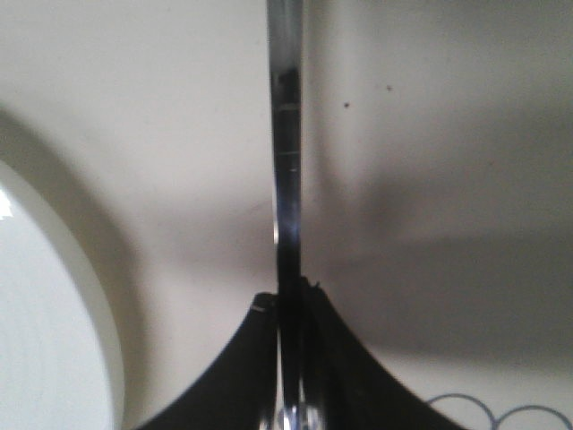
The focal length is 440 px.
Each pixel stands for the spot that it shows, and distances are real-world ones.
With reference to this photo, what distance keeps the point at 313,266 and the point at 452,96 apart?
0.062m

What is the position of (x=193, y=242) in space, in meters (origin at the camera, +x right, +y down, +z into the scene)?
(-0.029, 0.012, 0.141)

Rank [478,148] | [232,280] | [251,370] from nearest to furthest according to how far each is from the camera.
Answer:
[251,370] → [478,148] → [232,280]

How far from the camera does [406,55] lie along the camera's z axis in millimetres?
117

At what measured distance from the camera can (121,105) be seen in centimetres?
13.6

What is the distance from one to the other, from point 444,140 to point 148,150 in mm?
87

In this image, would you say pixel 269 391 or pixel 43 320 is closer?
pixel 269 391

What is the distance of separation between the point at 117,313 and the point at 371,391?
0.357ft

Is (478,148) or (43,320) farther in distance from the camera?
(43,320)

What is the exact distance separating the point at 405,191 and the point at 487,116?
0.028 meters

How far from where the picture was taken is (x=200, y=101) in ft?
0.429

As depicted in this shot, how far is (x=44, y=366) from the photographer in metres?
0.164

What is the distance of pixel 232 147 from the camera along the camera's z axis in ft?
0.433

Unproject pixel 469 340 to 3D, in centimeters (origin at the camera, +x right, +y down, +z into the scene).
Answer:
(5.4, 4.0, 12.9)

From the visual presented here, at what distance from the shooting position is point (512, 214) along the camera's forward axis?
0.392ft

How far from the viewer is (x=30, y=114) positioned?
0.142m

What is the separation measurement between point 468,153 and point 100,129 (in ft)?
0.357

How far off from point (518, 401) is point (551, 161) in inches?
2.77

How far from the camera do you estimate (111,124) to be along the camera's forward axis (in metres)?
0.138

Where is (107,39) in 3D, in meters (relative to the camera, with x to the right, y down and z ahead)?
(-0.052, -0.049, 0.133)

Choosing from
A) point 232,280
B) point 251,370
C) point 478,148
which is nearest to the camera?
point 251,370

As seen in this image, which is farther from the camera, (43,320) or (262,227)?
(43,320)

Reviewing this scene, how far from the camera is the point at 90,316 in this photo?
5.54 inches
